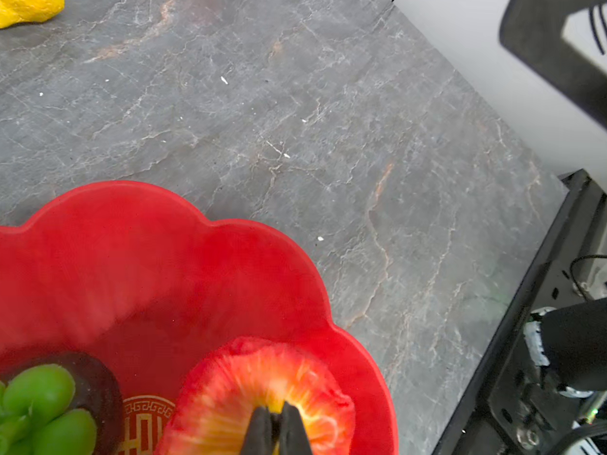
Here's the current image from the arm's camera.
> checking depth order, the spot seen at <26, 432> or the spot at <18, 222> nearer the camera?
the spot seen at <26, 432>
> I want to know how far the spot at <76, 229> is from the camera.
15.8 cm
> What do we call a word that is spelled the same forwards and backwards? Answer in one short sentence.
A word that reads the same in both directions is called a palindrome.
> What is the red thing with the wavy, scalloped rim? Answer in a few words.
A red bowl
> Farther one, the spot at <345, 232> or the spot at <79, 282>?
the spot at <345, 232>
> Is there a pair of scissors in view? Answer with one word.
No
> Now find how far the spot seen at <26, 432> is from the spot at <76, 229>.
8.8 cm
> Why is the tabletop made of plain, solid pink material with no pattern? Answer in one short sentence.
The tabletop isn't plain pink; it is grey with a marble-like pattern of veins.
